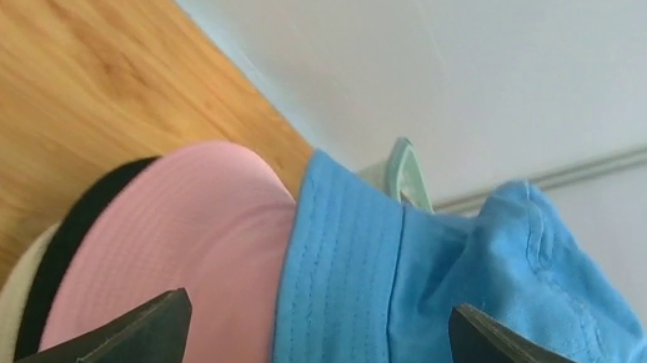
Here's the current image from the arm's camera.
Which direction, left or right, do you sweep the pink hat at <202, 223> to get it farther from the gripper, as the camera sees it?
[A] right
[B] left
B
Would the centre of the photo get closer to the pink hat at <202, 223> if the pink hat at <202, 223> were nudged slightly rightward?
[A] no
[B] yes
B
